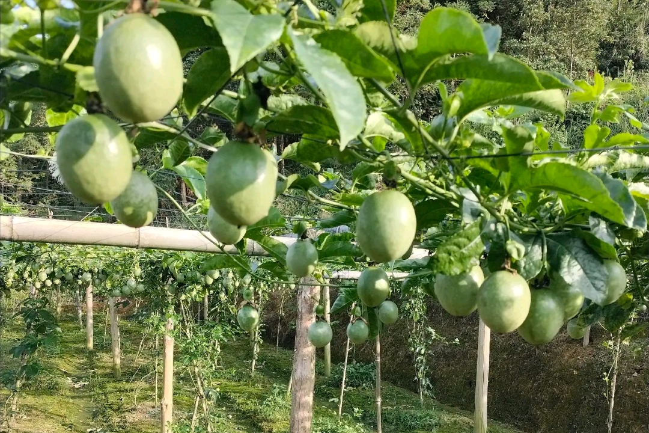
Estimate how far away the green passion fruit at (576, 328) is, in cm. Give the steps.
Edges: (576, 318), (576, 339)
Real size ≈ 5.4 cm
Apparent size = 339 - 318 = 21 px
Focal length ≈ 560 px
Distance = focal length * real size / apparent size = 560 * 5.4 / 21 = 144.0 cm
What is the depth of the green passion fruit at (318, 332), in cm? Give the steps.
Edges: (320, 320), (320, 348)
Real size ≈ 12.1 cm
Apparent size = 348 - 320 = 28 px
Distance = focal length * real size / apparent size = 560 * 12.1 / 28 = 242.0 cm
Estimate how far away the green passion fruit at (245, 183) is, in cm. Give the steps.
Edges: (240, 141), (240, 226)
Real size ≈ 9.7 cm
Apparent size = 226 - 141 = 85 px
Distance = focal length * real size / apparent size = 560 * 9.7 / 85 = 63.9 cm
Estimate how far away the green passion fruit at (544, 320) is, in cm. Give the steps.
Edges: (541, 288), (541, 344)
Real size ≈ 9.7 cm
Apparent size = 344 - 288 = 56 px
Distance = focal length * real size / apparent size = 560 * 9.7 / 56 = 97.0 cm
